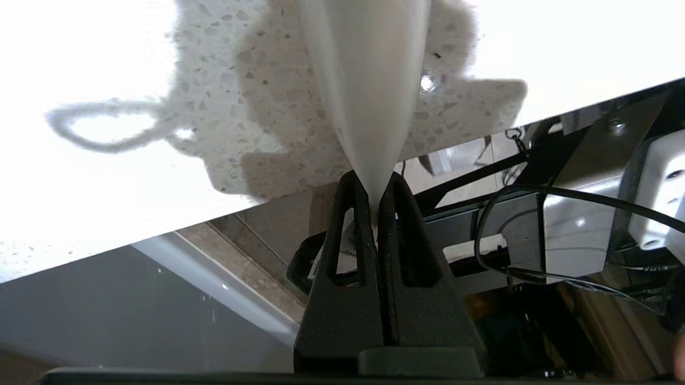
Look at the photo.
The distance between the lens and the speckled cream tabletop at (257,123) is 5.0 in.
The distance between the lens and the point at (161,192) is 5.8 in.
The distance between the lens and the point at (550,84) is 4.7 in.
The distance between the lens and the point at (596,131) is 10.8 in.
